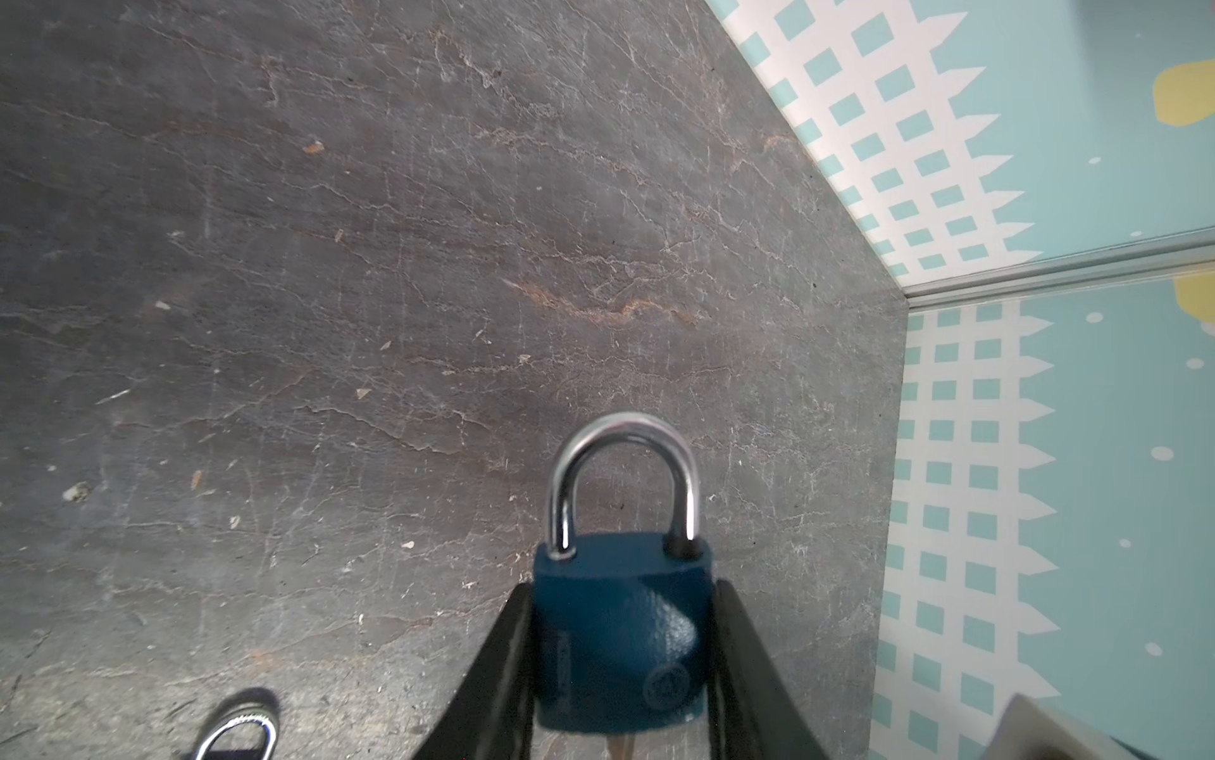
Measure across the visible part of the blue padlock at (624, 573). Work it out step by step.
True size: about 3.5 cm
Opposite edges: (534, 573), (710, 573)
Size in the image = 710 - 534 = 176 px
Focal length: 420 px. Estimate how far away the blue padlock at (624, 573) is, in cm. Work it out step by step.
Depth = focal length * true size / size in the image = 420 * 3.5 / 176 = 8.4 cm
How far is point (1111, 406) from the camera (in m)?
0.51
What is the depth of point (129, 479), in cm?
16.1
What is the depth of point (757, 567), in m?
0.40
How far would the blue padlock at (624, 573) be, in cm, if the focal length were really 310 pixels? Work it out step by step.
Depth = focal length * true size / size in the image = 310 * 3.5 / 176 = 6.2 cm
